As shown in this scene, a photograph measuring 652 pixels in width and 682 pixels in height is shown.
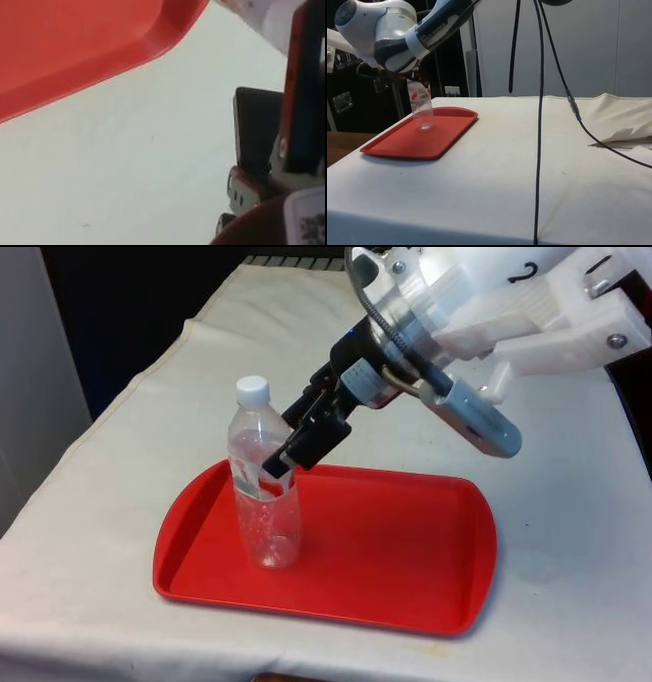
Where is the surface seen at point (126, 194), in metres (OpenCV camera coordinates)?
(-0.030, 0.060, 0.605)

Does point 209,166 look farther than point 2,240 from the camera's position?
Yes

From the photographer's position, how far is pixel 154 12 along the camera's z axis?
471mm

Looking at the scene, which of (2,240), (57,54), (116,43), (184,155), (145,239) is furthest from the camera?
(145,239)

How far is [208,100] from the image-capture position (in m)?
0.61

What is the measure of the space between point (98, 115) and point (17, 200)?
0.255ft

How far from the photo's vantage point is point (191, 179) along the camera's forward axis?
0.69 m

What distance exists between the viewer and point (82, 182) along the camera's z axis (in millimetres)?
539

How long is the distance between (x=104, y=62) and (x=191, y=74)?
4.92 inches

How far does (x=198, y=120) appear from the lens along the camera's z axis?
0.62 m

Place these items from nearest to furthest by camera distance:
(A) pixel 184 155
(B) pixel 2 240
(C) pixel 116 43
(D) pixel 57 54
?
1. (D) pixel 57 54
2. (C) pixel 116 43
3. (B) pixel 2 240
4. (A) pixel 184 155

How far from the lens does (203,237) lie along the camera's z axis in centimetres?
80.2

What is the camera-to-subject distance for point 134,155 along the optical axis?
57.5cm

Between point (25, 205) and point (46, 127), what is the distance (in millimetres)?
70

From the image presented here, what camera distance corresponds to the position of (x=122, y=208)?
0.62 meters

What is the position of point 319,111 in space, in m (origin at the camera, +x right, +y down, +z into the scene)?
(0.038, -0.003, 0.169)

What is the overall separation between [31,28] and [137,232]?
31.6 cm

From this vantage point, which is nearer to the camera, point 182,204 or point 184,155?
point 184,155

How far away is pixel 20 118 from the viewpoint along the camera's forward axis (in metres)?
0.44

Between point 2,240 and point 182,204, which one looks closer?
point 2,240

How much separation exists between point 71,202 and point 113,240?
4.18 inches

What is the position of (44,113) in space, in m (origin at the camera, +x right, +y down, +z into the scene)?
(-0.074, -0.006, 0.455)

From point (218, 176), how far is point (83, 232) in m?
0.19
